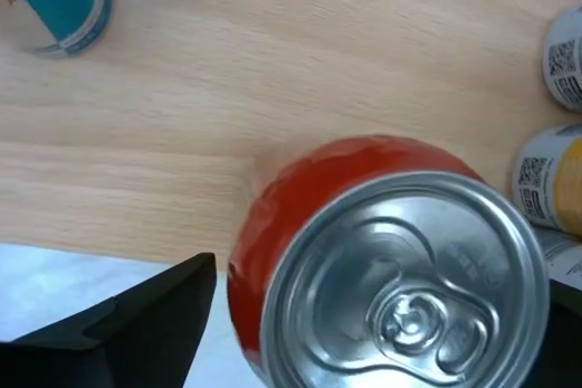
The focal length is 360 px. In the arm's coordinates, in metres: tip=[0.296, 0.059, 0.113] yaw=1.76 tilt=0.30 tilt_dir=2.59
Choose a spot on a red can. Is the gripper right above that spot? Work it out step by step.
Red can: at (393, 292)
Spot straight below the gripper: (339, 267)
Gap right in the image: about -0.003 m
Gap up in the image: about 0.008 m, after correcting for the viewing angle (in raw pixels, the point is below the landing spot)
Image right, in the arm's axes = (cos(yaw), sin(yaw)) = (cos(1.76), sin(1.76)) = (-0.188, 0.982)
Image up, in the arm's axes = (-sin(yaw), cos(yaw)) = (-0.982, -0.188)
Move = gap right * image right + gap up * image up = -0.003 * (-0.188, 0.982) + 0.008 * (-0.982, -0.188) = (-0.007, -0.004) m
New position = tip + move = (0.296, 0.059) + (-0.007, -0.004) = (0.289, 0.055) m
Length of the move = sqrt((-0.007)^2 + (-0.004)^2) = 0.008 m
Lined up (within 0.02 m)? 0.008 < 0.02, so yes
